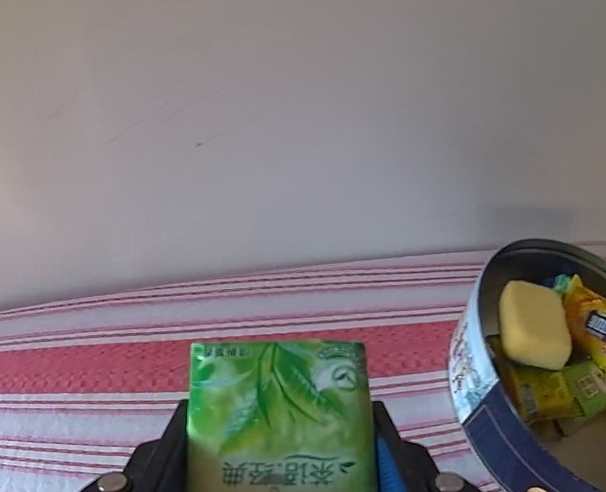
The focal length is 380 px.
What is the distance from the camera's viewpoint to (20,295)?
324 mm

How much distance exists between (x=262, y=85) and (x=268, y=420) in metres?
0.243

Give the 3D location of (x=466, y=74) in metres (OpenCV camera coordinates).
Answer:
(0.141, -0.154, 0.284)

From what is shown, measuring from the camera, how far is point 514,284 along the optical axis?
253 mm

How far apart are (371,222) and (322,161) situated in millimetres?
85

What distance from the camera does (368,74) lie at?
275mm

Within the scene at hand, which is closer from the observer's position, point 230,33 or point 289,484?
point 289,484

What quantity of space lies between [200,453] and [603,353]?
339mm

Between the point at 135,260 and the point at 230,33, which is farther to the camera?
the point at 135,260

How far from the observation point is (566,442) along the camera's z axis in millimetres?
229

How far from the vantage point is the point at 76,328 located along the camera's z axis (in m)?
0.281

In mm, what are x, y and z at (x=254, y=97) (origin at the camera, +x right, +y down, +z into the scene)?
(-35, -114, 273)

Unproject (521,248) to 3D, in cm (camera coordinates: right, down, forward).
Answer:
(21.0, -0.5, 32.3)

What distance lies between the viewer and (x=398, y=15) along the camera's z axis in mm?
248

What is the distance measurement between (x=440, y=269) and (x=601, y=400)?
0.694 feet

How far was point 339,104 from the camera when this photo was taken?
28.6 cm

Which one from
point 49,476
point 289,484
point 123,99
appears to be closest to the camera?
point 289,484

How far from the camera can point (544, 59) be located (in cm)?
27.5

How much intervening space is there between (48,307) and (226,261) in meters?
0.180

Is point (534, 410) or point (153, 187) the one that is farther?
point (153, 187)

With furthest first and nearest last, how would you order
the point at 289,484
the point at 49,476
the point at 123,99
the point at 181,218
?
the point at 181,218 → the point at 123,99 → the point at 49,476 → the point at 289,484

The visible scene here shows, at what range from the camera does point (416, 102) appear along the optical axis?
0.297 metres

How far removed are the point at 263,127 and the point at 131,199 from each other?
12.6cm
